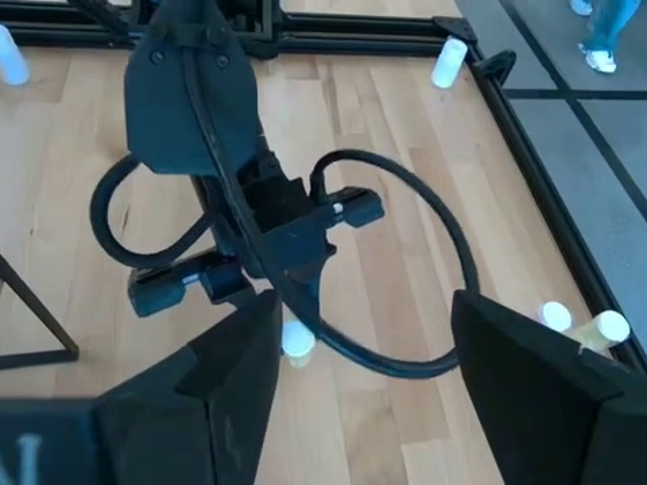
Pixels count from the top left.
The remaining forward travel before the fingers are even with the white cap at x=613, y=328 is 0.239 metres.
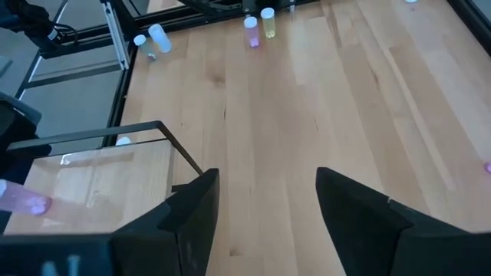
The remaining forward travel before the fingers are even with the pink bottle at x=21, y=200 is 0.121 metres.
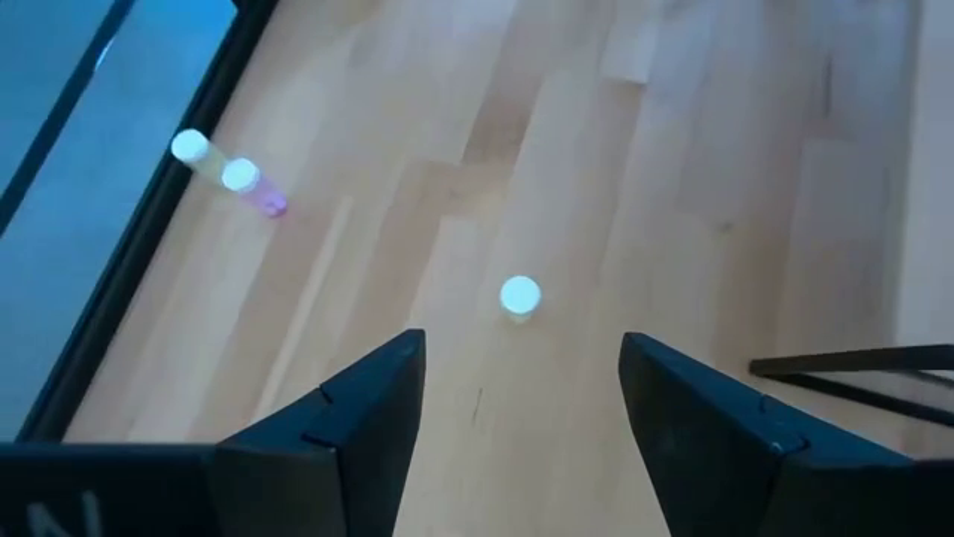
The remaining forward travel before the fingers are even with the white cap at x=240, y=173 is 0.281 metres.
